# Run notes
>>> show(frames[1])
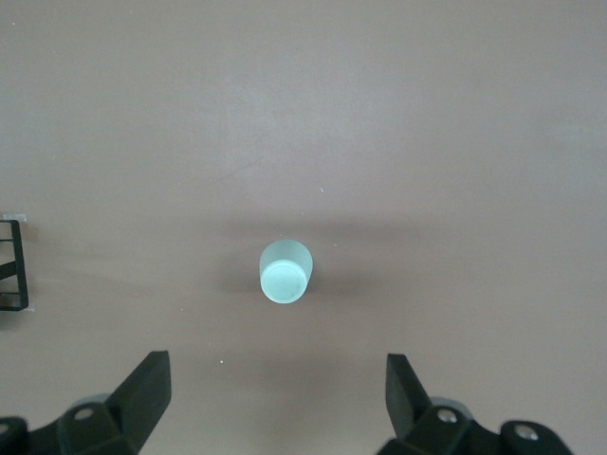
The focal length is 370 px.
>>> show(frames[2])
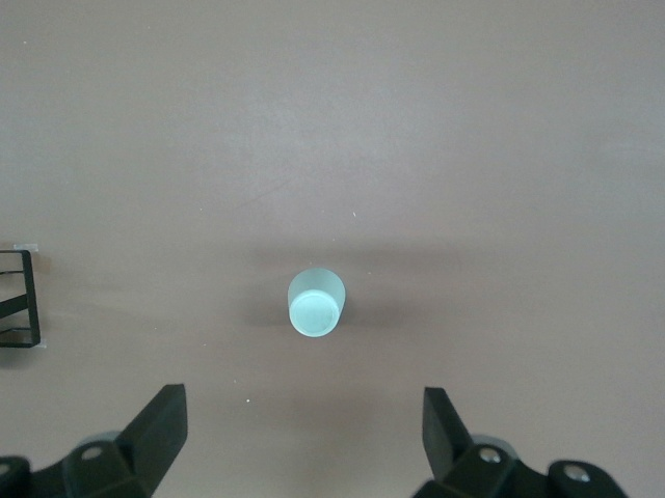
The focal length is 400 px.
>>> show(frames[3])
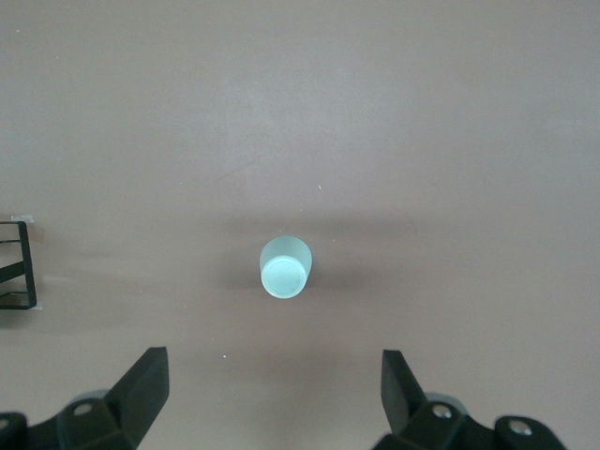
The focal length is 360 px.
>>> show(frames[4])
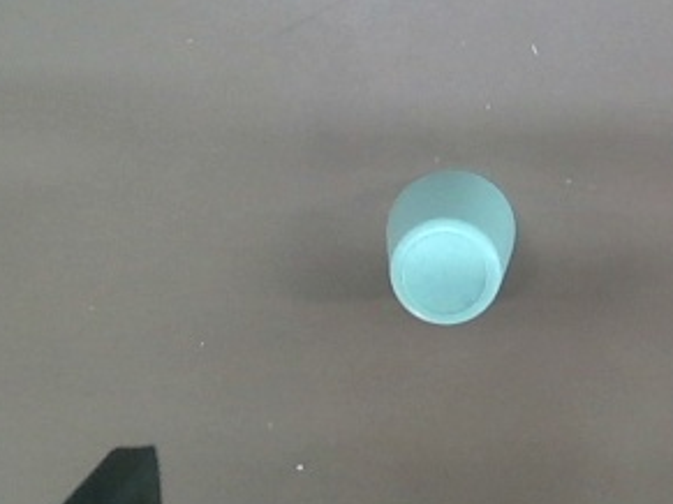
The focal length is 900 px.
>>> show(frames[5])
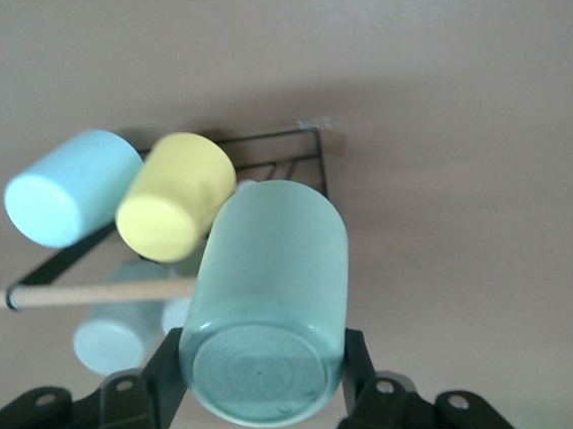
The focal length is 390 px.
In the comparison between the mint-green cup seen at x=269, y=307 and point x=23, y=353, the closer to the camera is the mint-green cup seen at x=269, y=307.
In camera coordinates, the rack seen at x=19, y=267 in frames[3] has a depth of 20.2 inches.
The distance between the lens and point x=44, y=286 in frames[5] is 12.0 inches.
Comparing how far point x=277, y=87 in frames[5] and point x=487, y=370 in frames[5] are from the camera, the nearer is point x=277, y=87 in frames[5].
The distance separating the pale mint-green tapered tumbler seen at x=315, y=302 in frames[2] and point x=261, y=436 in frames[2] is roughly 10.0 inches.
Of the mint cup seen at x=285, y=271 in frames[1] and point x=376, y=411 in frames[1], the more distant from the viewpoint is point x=376, y=411 in frames[1].
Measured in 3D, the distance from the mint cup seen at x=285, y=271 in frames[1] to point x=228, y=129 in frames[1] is 8.3 inches.
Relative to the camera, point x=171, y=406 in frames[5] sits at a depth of 5.2 inches.
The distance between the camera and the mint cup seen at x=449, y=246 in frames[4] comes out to 17.6 inches.
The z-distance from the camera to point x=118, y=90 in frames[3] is 19.3 inches.
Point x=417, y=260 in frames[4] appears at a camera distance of 17.8 inches.
